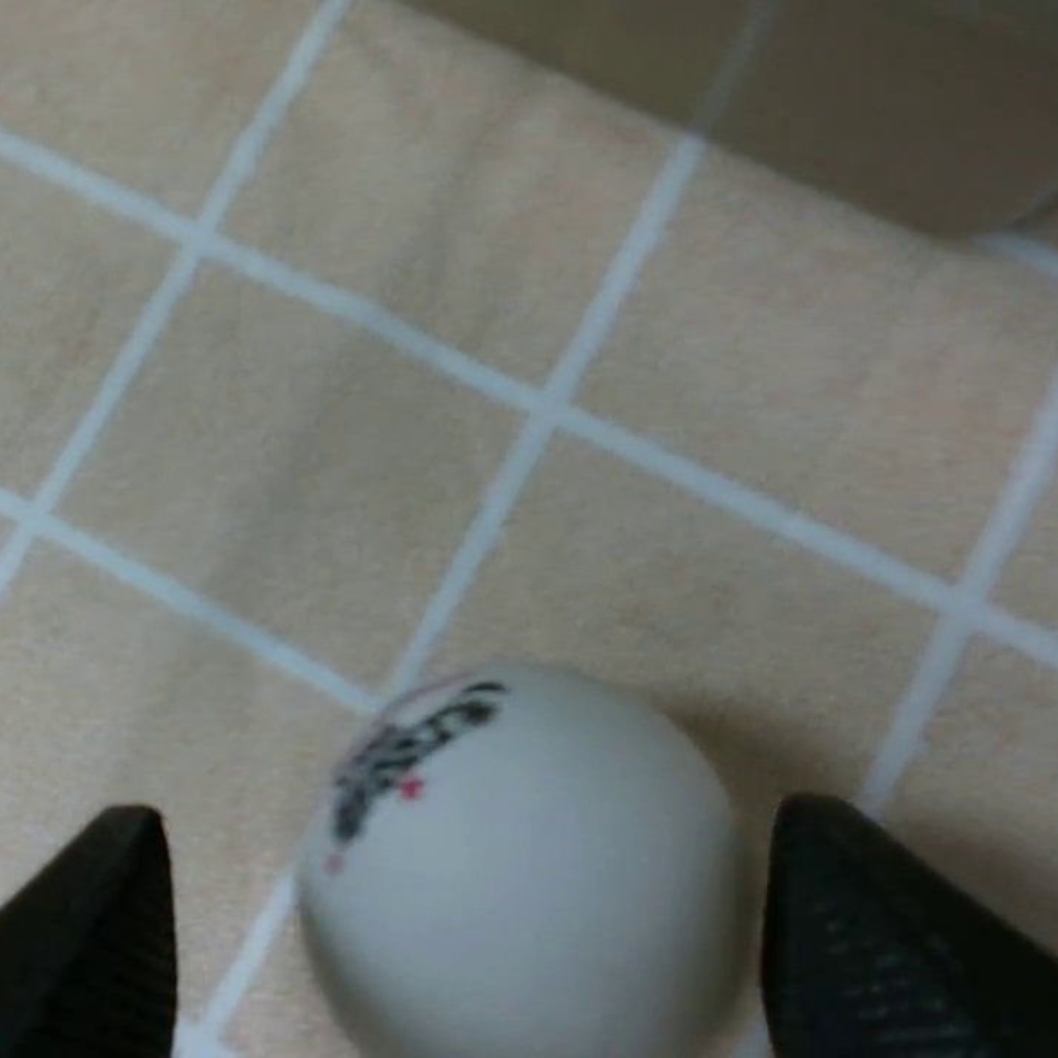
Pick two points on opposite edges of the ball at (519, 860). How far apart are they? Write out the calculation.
Real span: about 3.7 cm
Edges: (300, 860), (745, 860)
Span in the image = 745 - 300 = 445 px
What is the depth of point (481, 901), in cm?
10.0
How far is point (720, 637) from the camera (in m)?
0.140
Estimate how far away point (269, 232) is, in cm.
15.9
